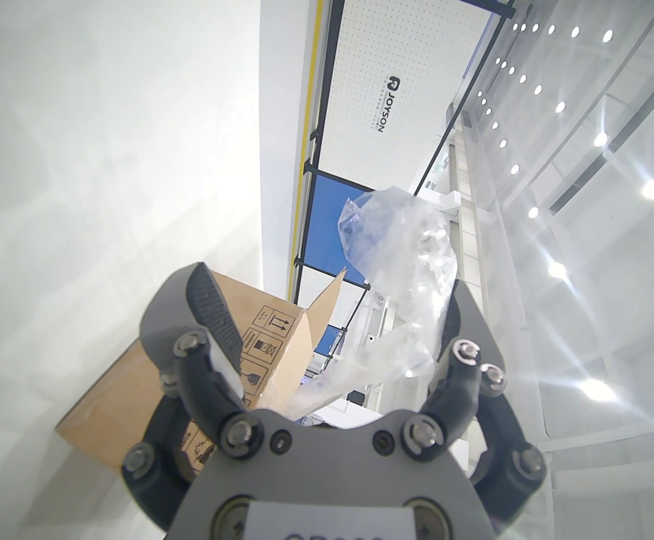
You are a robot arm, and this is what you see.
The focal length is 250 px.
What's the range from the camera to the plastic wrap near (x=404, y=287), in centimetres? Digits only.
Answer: 10.7
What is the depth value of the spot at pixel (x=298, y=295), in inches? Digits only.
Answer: 171.2
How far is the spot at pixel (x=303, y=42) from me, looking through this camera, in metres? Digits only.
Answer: 1.532
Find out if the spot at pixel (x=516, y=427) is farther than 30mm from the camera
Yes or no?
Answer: yes
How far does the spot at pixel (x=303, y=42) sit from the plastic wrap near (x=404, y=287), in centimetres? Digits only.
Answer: 208.7
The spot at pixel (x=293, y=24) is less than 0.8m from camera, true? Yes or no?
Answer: no
